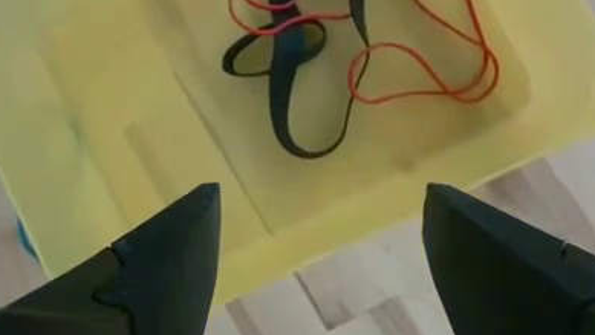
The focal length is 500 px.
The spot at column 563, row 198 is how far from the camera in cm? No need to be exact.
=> About 26 cm
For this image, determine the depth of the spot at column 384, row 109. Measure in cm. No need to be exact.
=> About 26 cm
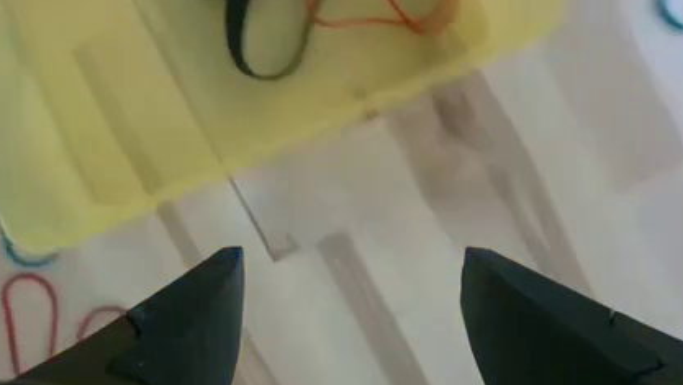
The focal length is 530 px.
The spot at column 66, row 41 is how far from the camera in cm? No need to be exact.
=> About 28 cm
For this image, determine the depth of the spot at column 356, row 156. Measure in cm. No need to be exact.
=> About 28 cm
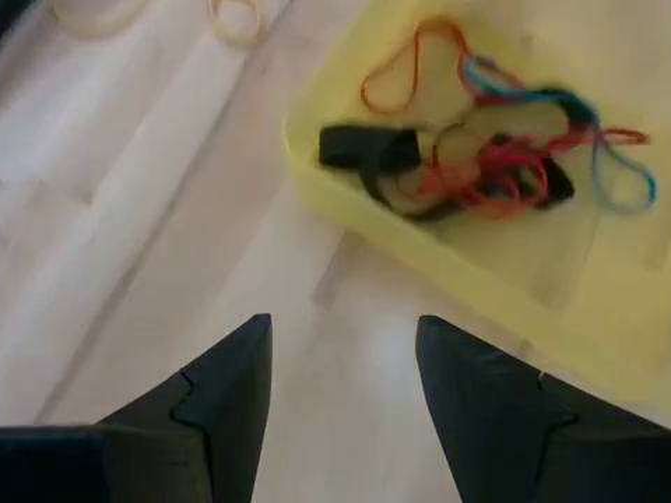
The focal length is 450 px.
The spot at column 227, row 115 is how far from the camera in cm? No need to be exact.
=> About 26 cm
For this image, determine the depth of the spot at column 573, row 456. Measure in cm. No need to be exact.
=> About 6 cm
